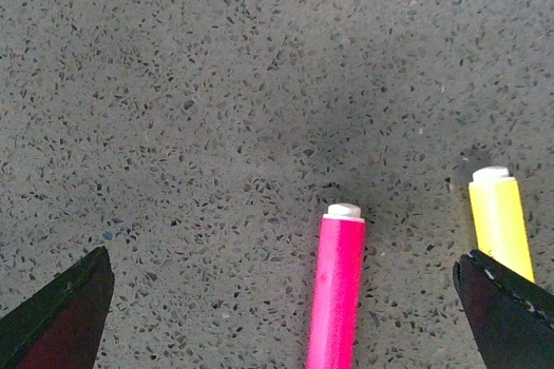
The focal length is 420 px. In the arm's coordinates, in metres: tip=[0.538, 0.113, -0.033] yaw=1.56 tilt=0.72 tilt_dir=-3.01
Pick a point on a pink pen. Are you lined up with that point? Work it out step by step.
Pink pen: at (337, 321)
Where the gripper would land if lowered straight down: (282, 256)
Error right in the image ≈ 0.019 m
Error up in the image ≈ -0.022 m
Image right, in the arm's axes = (cos(yaw), sin(yaw)) = (cos(1.56), sin(1.56)) = (0.011, 1.000)
Image up, in the arm's axes = (-sin(yaw), cos(yaw)) = (-1.000, 0.011)
Move = error right × image right + error up × image up = 0.019 × (0.011, 1.000) + (-0.022) × (-1.000, 0.011) = (0.022, 0.019) m
Target = tip + move = (0.538, 0.113) + (0.022, 0.019) = (0.560, 0.132) m
Distance to move = √(0.022² + 0.019²) = 0.029 m
Lined up (within 0.02 m)? 0.029 ≥ 0.02, so no
